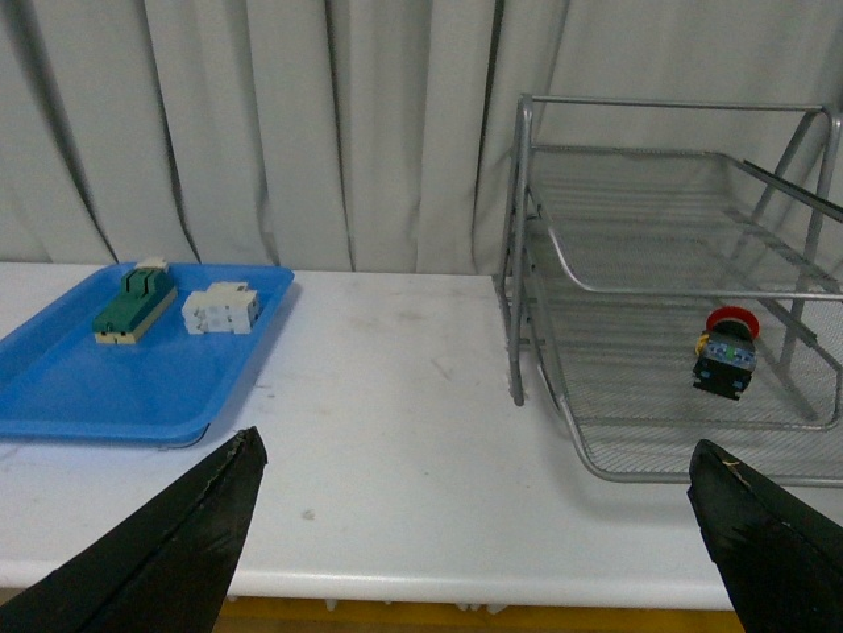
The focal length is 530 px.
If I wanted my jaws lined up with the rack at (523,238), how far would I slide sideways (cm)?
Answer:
Right by 9.2 cm.
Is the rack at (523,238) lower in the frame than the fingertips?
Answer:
No.
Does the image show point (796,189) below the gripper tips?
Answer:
No.
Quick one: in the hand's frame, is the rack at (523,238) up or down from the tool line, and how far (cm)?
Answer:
Down by 11.4 cm.
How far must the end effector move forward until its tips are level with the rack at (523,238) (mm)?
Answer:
408 mm.
